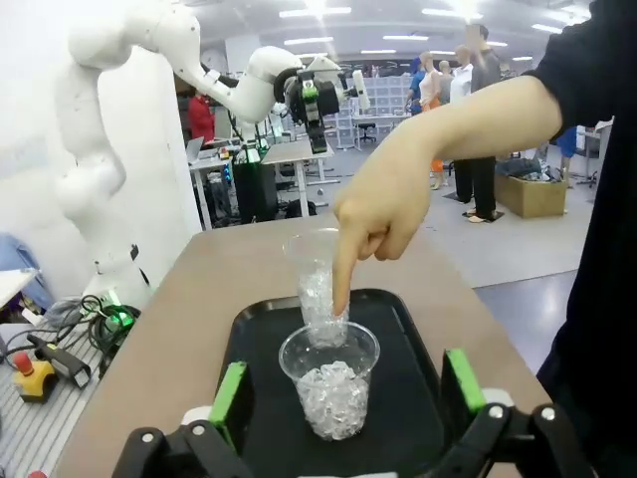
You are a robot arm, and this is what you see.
Prompt: From where this photo was taken, how far away is the surface at <490, 73>?
Response: 8.4 ft.

Prompt: how far between the surface at <443, 79> and the surface at <460, 81>
Response: 2.6 ft.

Prompt: If I'm looking through this camera, how far away is the surface at <536, 178>?
Response: 10.3 ft.

Prompt: Give me the range from the camera to the surface at <460, 81>.
Response: 10.9 ft.

Prompt: So which is further, the surface at <252, 27> or the surface at <261, 379>?
Response: The surface at <252, 27>.

Prompt: What's the range from the camera to the surface at <91, 189>?
Response: 2.2 ft.

